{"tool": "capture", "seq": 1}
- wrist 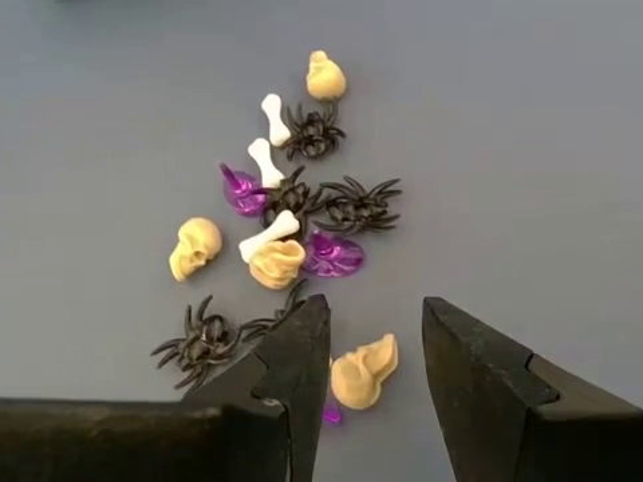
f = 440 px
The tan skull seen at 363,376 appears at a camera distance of 12.3 cm.
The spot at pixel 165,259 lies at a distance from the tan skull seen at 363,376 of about 9.5 cm.
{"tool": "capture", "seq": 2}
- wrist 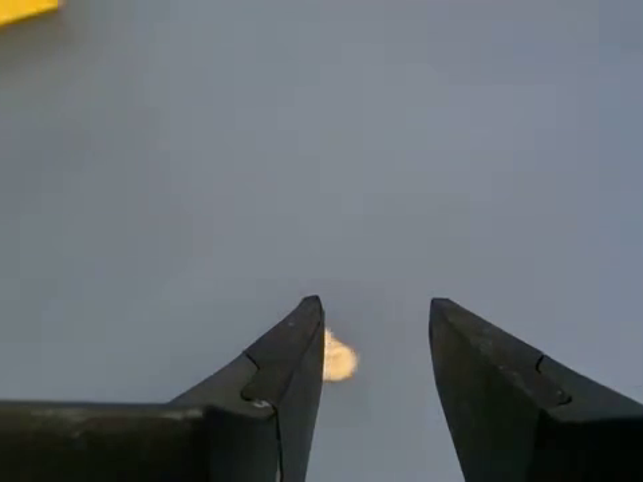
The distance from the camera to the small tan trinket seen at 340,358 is 17.4 cm.
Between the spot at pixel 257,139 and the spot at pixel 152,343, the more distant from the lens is the spot at pixel 257,139.
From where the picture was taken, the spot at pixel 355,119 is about 20.0 cm away.
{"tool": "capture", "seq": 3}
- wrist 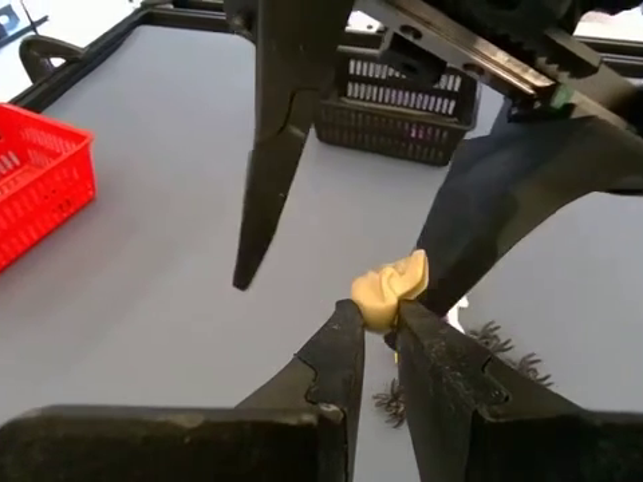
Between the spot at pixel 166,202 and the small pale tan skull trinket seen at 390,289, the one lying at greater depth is the spot at pixel 166,202.
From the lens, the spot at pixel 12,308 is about 29.4 cm away.
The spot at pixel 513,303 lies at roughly 30.1 cm from the camera.
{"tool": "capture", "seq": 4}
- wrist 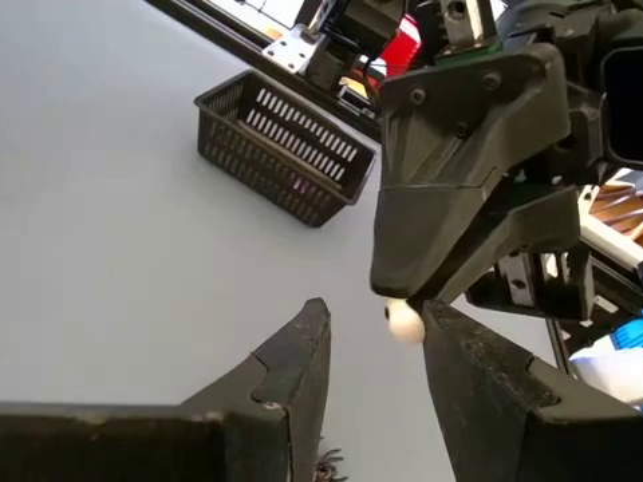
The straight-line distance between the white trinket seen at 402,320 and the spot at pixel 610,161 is 11.1 cm.
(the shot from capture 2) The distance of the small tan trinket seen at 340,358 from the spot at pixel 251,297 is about 4.3 cm.
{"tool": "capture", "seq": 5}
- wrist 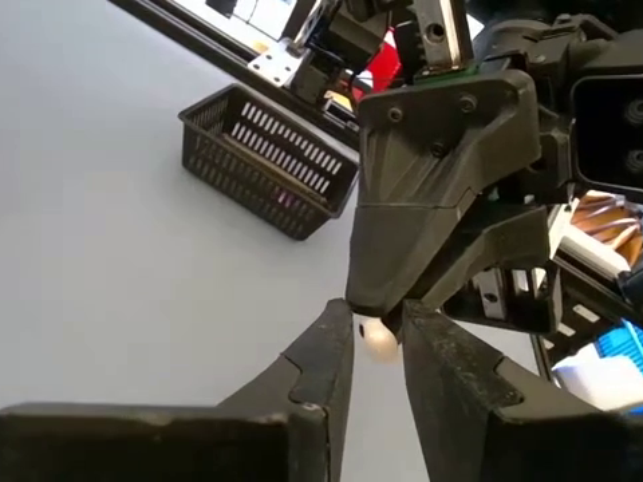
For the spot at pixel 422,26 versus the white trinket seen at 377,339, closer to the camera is the white trinket seen at 377,339.
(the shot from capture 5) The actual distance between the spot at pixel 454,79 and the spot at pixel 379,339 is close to 8.5 cm.
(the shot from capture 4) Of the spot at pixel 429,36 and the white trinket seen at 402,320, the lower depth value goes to the white trinket seen at 402,320.
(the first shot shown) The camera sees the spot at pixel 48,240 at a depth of 19.4 cm.
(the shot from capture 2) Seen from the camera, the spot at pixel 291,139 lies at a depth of 18.9 cm.
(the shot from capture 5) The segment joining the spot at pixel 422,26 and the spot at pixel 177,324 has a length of 22.4 cm.
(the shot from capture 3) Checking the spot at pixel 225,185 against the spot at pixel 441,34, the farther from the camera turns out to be the spot at pixel 225,185.
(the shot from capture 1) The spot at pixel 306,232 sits 15.9 cm from the camera.
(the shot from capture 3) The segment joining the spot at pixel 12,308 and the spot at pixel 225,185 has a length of 18.2 cm.
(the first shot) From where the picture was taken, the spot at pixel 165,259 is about 17.3 cm away.
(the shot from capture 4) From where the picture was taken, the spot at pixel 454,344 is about 8.1 cm away.
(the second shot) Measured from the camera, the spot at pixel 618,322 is 21.7 cm away.
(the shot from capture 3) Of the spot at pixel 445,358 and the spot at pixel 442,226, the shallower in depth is the spot at pixel 445,358.
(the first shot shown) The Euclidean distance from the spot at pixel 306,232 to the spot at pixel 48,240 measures 12.2 cm.
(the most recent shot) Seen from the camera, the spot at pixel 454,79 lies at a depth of 13.7 cm.
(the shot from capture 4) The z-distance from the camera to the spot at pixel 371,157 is 42.7 cm.
